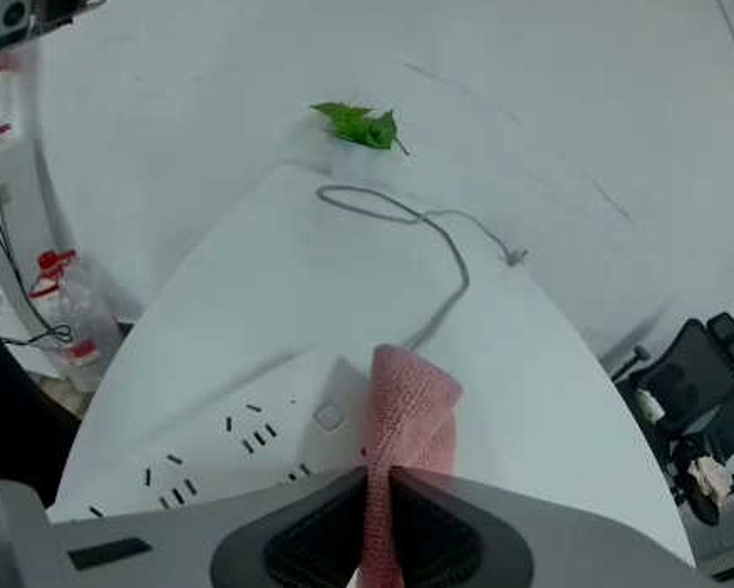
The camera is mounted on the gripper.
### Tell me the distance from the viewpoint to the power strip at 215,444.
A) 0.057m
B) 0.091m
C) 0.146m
B

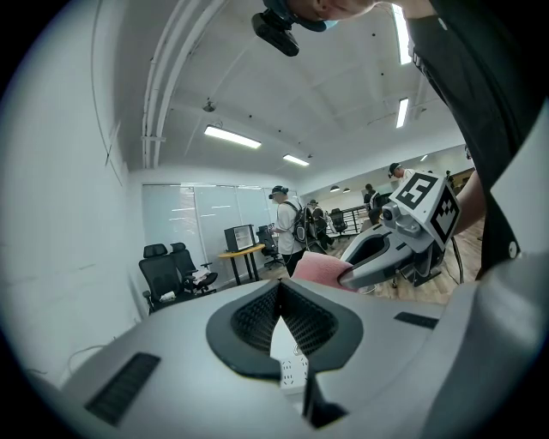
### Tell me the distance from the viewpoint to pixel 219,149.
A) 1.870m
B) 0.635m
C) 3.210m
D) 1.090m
C

